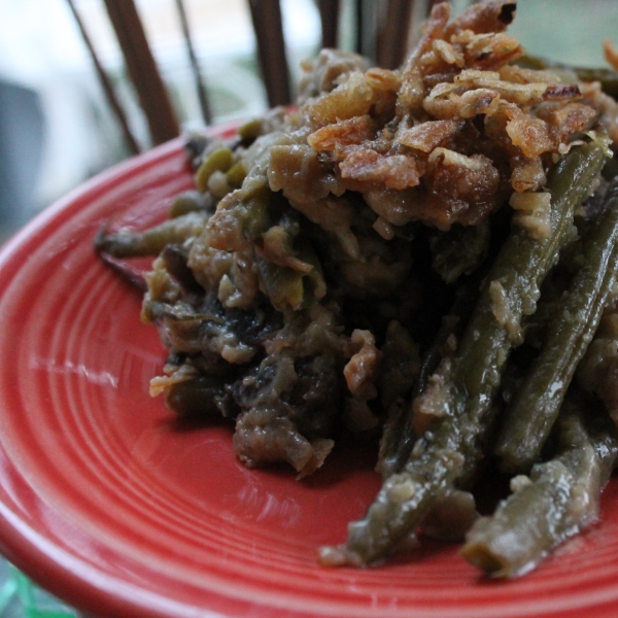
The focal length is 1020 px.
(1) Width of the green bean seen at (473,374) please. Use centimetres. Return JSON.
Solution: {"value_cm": 0.8}
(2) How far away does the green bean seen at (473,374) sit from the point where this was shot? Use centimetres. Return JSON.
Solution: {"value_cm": 17.2}
